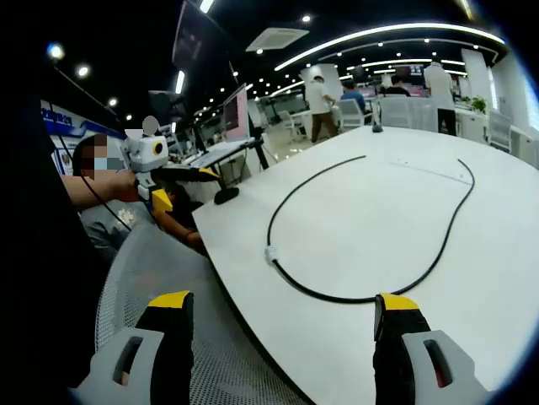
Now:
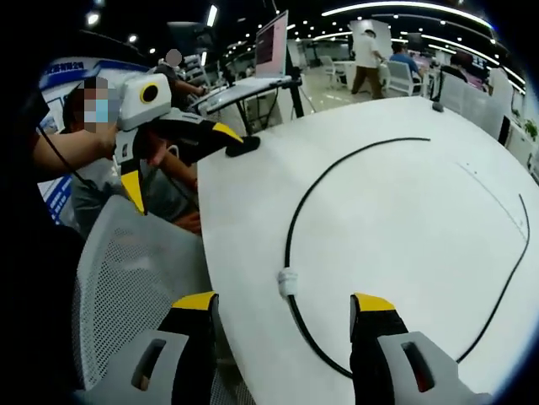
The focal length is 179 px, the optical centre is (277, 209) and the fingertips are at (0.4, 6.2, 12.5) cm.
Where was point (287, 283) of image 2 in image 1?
[270, 253]
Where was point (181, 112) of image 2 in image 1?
[174, 164]
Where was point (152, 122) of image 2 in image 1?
[157, 169]
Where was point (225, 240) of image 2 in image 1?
[225, 251]
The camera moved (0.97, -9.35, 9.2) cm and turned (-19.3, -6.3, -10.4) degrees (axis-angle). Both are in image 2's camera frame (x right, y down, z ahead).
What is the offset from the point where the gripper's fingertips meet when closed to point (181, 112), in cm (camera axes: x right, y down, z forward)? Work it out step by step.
Same point in image 1: (174, 164)
Lens distortion: too large to triangulate
Depth ≈ 20.3 cm
Right of the camera ≈ -13.8 cm
Down from the camera ≈ -13.9 cm
Offset = (right, down, depth) - fingertips = (-13.8, -13.9, 20.3) - (0.4, 6.2, 12.5) = (-14.2, -20.1, 7.8) cm
Between the fingers? no
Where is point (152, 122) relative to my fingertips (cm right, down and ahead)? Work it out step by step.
Same point in image 1: (157, 169)
Lens distortion: too large to triangulate
Depth ≈ 17.7 cm
Right of the camera ≈ -17.0 cm
Down from the camera ≈ -11.7 cm
Offset = (right, down, depth) - fingertips = (-17.0, -11.7, 17.7) - (0.4, 6.2, 12.5) = (-17.4, -17.9, 5.2) cm
Between the fingers? no
